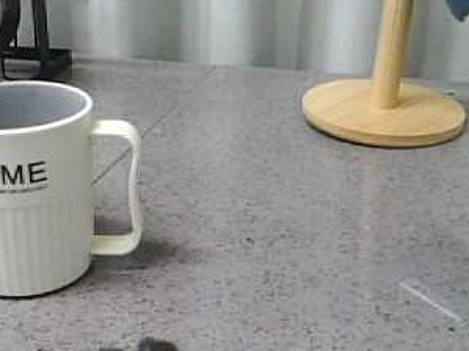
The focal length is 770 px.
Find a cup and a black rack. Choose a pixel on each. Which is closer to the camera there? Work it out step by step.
Cup: pixel (13, 141), depth ≈ 36.6 cm
Black rack: pixel (44, 63), depth ≈ 75.0 cm
Depths: 36.6 < 75.0
Answer: cup
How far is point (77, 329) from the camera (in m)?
0.38
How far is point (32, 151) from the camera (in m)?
0.37
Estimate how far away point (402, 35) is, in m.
0.59
